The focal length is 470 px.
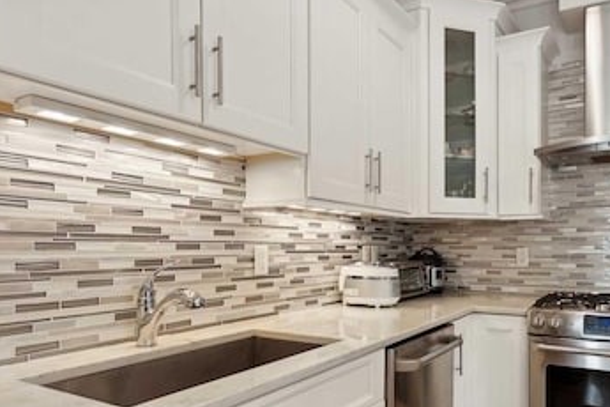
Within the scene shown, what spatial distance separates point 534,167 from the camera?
7.58 ft

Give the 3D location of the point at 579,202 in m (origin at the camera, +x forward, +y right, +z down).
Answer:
(2.39, 1.56, -0.01)

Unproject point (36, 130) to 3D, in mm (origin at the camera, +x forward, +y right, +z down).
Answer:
(1400, -657, -175)

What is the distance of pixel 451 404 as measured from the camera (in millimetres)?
1893

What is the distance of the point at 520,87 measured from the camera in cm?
238

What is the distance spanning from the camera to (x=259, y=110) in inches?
59.7

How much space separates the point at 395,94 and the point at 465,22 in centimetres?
62

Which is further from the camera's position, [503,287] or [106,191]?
[503,287]

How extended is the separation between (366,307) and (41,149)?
141cm

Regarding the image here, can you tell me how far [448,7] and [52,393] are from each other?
7.57 ft

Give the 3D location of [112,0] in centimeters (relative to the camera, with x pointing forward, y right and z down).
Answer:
(120, -40, -44)

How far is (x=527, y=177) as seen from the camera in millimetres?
2316

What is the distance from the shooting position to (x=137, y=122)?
133 centimetres

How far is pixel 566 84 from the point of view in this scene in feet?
8.31

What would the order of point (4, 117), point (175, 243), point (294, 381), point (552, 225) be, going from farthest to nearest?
point (552, 225) > point (175, 243) > point (4, 117) > point (294, 381)

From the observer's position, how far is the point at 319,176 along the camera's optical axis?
173 cm

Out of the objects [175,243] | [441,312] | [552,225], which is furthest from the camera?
[552,225]

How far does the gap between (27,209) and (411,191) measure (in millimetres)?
1535

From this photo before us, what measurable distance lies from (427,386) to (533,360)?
605mm

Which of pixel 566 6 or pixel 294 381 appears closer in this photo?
pixel 294 381

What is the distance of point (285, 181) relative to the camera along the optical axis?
1.76 m

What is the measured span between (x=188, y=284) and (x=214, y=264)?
132 mm
